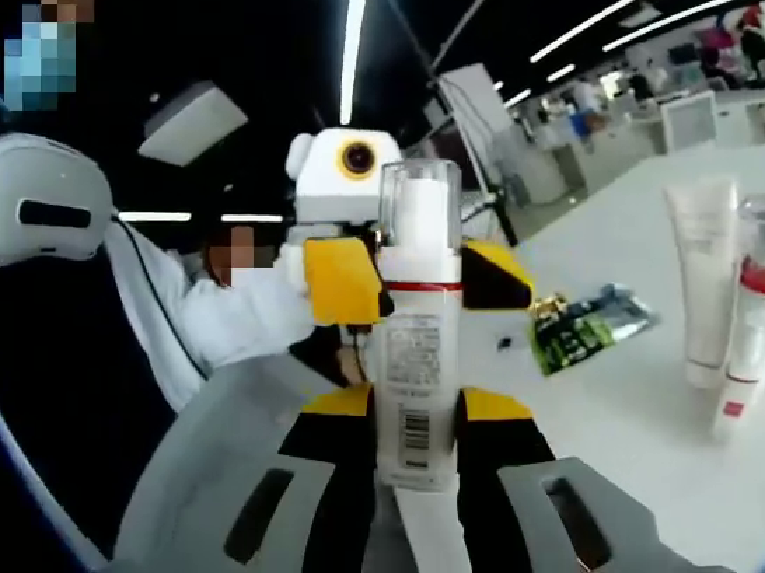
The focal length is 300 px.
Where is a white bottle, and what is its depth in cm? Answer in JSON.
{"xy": [418, 384], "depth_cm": 9.1}
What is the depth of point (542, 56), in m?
3.449
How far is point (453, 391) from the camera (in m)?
0.092
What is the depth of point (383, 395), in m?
0.094
